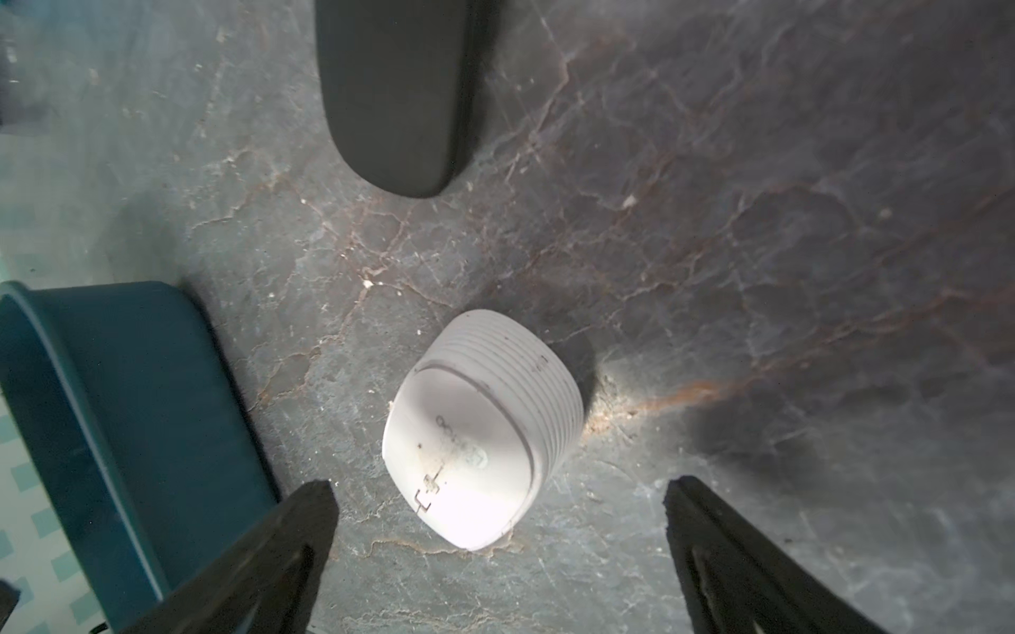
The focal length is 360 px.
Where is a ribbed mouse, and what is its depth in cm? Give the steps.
Pixel: (482, 439)
Edge pixels: (406, 375), (546, 480)
Size in pixels = sqrt((546 - 406)^2 + (480 - 375)^2) = 175 px
Real size ≈ 5.4 cm
Distance from the camera = focal length * real size / size in pixels = 360 * 5.4 / 175 = 11.1 cm
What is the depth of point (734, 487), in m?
0.107
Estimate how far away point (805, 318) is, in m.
0.090
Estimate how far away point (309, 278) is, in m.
0.173
